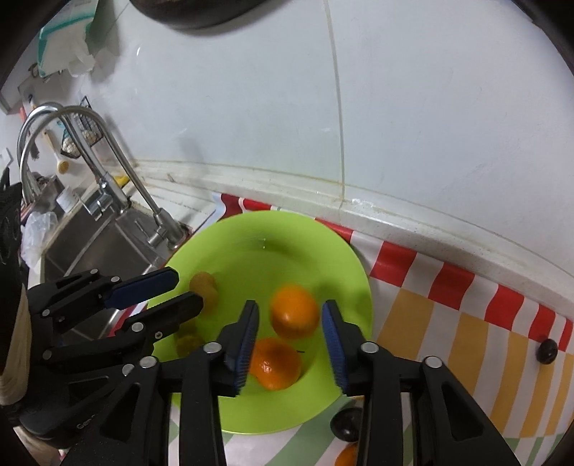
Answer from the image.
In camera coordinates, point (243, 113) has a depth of 19 centimetres.
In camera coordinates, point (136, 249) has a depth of 32 centimetres.
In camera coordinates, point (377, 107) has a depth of 12 centimetres.
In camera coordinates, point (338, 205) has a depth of 21 centimetres.
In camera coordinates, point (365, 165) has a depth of 17 centimetres.
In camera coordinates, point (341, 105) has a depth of 14 centimetres.
